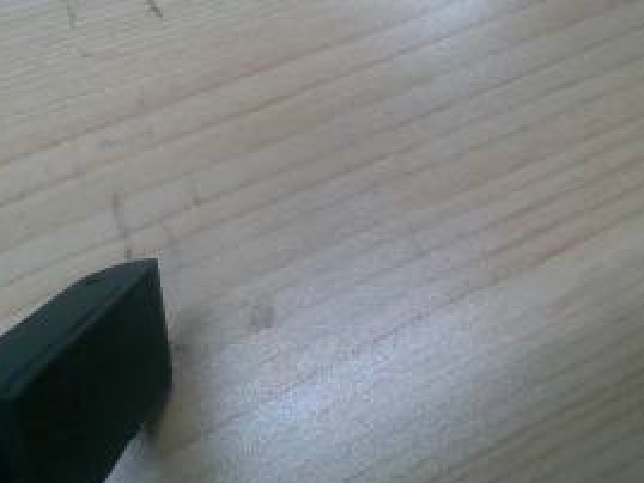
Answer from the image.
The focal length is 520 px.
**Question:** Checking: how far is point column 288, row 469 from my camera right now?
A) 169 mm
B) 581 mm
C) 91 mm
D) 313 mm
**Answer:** C) 91 mm

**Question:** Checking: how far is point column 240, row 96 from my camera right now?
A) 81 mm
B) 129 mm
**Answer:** B) 129 mm

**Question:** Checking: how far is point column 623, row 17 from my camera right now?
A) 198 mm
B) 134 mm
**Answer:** B) 134 mm

